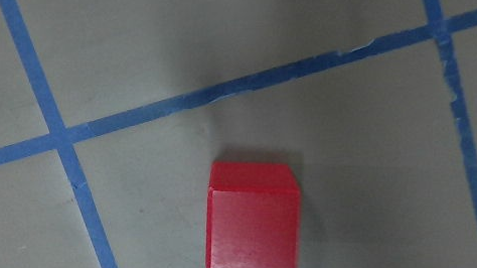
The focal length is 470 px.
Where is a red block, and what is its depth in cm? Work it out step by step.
Location: (254, 218)
Endpoints: (206, 217), (300, 220)
Span in pixels = sqrt((300 - 206)^2 + (220 - 217)^2) = 94 px
Actual span: about 4.7 cm
Depth = focal length * actual span / span in pixels = 470 * 4.7 / 94 = 23.5 cm
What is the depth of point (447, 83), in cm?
28.1
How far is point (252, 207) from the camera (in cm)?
23.5
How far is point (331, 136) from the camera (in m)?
0.28
